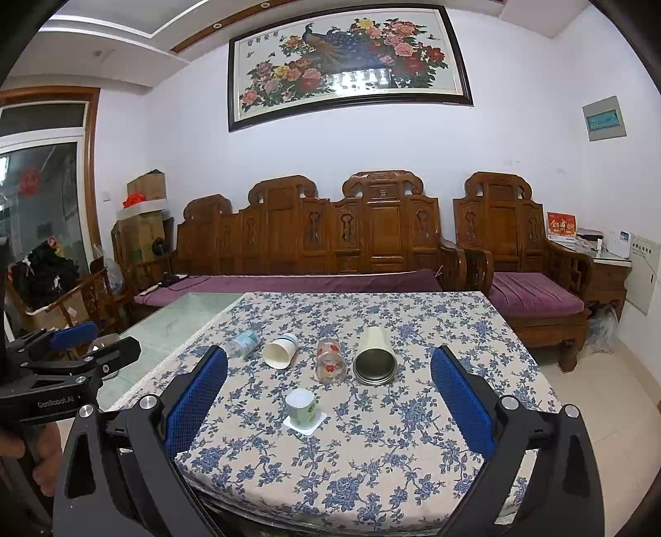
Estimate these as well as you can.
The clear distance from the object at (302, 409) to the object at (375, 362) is 12.1 cm.
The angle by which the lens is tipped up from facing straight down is 74 degrees.
